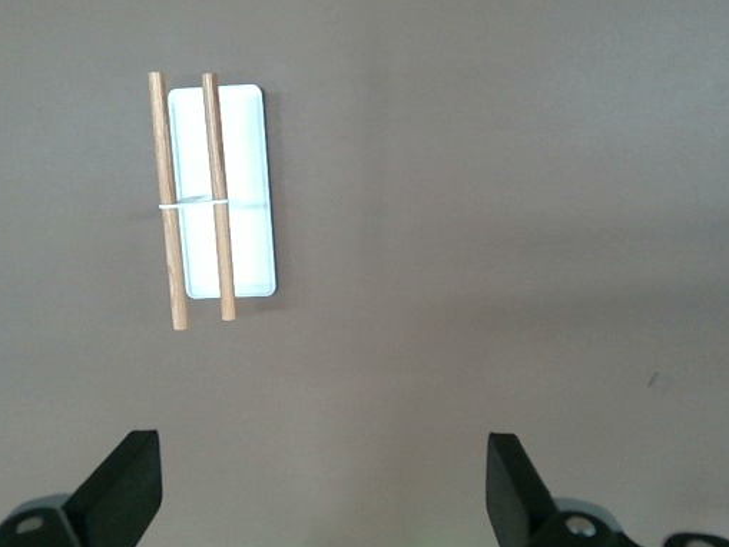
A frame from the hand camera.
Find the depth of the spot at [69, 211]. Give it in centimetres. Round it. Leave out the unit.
65
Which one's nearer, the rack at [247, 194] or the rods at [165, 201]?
rods
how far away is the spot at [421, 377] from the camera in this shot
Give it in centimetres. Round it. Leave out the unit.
68
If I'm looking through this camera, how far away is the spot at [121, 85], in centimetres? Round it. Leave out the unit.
62
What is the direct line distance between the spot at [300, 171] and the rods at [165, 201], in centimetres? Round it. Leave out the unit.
17
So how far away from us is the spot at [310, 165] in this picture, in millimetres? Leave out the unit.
633
